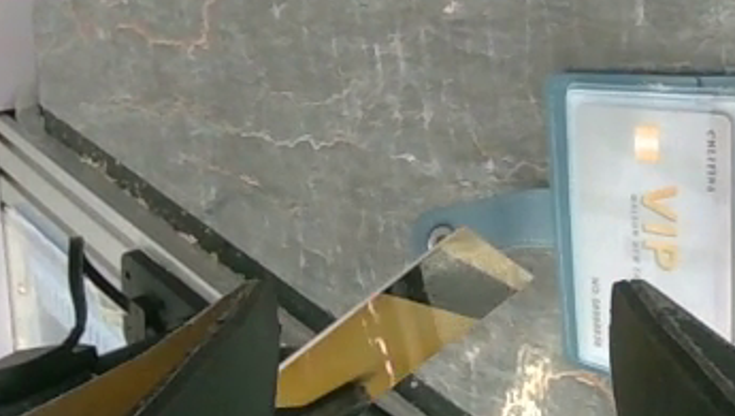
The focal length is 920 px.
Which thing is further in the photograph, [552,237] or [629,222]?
[552,237]

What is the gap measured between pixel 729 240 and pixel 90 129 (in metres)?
0.44

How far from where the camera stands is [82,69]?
58.2cm

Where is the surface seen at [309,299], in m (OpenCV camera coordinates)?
(-0.027, 0.044, 0.451)

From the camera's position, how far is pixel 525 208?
0.33 m

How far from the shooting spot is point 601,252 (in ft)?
0.96

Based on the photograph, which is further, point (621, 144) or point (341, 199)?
point (341, 199)

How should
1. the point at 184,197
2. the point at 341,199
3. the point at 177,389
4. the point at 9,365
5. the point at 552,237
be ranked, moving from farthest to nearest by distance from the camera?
the point at 184,197
the point at 9,365
the point at 341,199
the point at 552,237
the point at 177,389

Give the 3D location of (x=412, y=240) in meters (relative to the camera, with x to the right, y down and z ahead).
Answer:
(0.019, 0.013, 0.380)

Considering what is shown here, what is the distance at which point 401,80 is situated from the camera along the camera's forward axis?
14.27 inches

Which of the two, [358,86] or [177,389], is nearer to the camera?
[177,389]

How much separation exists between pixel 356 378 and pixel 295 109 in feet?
0.75

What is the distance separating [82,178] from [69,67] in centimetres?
7.4

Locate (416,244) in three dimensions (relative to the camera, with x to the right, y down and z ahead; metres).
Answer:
(0.021, 0.015, 0.379)

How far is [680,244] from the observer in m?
0.27

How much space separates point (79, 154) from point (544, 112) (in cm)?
39.4

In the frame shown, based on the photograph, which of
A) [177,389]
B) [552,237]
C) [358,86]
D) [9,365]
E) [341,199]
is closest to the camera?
[177,389]

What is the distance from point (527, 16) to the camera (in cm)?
30.6

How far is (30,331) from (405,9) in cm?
52.8

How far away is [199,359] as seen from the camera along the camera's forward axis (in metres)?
0.11

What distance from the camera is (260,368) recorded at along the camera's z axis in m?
0.14

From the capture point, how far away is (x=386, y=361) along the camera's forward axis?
0.686 ft

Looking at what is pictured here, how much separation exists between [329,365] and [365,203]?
0.653 ft
